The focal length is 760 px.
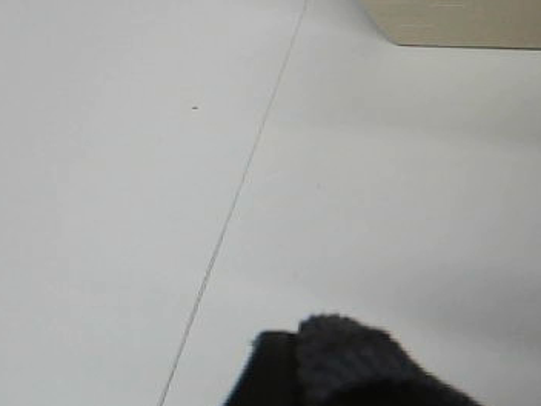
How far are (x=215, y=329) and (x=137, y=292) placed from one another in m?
0.11

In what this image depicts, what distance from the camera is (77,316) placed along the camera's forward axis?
76.1 centimetres

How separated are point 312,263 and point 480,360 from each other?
0.17 m

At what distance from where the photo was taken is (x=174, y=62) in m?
0.87

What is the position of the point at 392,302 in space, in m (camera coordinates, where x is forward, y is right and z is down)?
(0.595, 0.096, 0.078)

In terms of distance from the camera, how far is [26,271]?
0.83m

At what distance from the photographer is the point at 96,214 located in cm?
81.4

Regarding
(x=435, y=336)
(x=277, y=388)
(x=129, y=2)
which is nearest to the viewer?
(x=277, y=388)

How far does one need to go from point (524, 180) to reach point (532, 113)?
0.203 ft

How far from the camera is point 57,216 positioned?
2.774ft

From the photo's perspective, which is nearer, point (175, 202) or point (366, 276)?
point (366, 276)

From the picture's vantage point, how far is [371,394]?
0.10 metres

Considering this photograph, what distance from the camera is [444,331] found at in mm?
564

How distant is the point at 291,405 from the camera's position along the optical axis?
0.309 feet

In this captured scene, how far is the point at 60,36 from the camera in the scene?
39.68 inches

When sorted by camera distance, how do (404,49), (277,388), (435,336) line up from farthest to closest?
(404,49), (435,336), (277,388)

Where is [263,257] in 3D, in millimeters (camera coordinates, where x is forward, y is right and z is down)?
(679, -6, 49)

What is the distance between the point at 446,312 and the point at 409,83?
22.3cm

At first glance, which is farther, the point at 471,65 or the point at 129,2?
the point at 129,2

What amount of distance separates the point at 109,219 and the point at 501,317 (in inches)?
16.77

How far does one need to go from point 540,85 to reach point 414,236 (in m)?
0.16

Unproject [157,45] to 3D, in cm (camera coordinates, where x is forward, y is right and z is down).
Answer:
(89.6, -13.3, -18.6)
